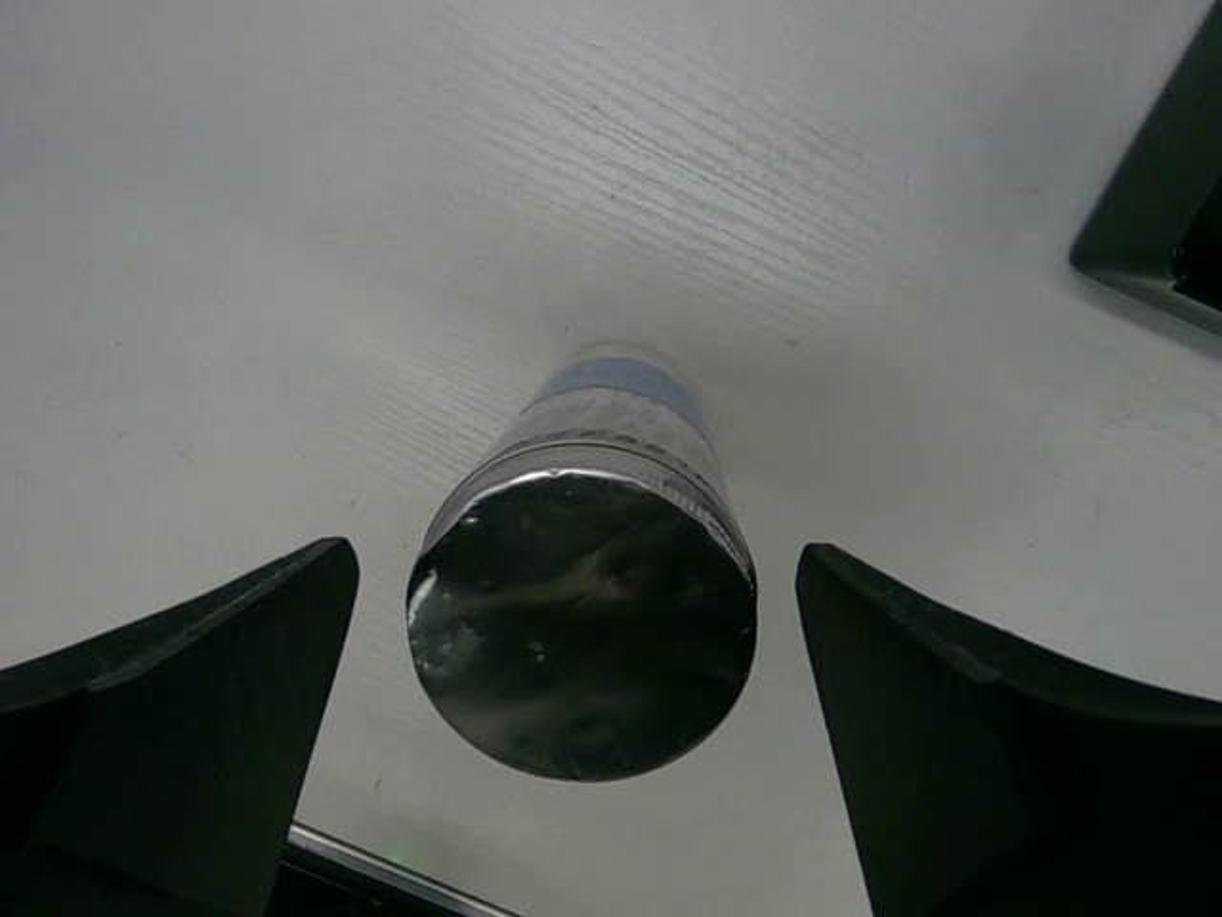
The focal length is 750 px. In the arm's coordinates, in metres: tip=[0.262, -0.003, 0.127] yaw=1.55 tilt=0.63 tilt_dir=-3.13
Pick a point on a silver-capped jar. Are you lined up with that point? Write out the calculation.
Silver-capped jar: at (583, 583)
Spot straight below the gripper: (575, 555)
Gap right in the image ~ 0.004 m
Gap up in the image ~ 0.009 m (as if seen from straight overhead; perspective puts the point's pixel below the landing spot)
Image right, in the arm's axes = (cos(yaw), sin(yaw)) = (cos(1.55), sin(1.55)) = (0.021, 1.000)
Image up, in the arm's axes = (-sin(yaw), cos(yaw)) = (-1.000, 0.021)
Move = gap right * image right + gap up * image up = 0.004 * (0.021, 1.000) + 0.009 * (-1.000, 0.021) = (-0.009, 0.004) m
Target = tip + move = (0.262, -0.003) + (-0.009, 0.004) = (0.253, 0.001) m
Length of the move = sqrt((-0.009)**2 + 0.004**2) = 0.010 m
Lined up (within 0.02 m)? 0.010 < 0.02, so yes
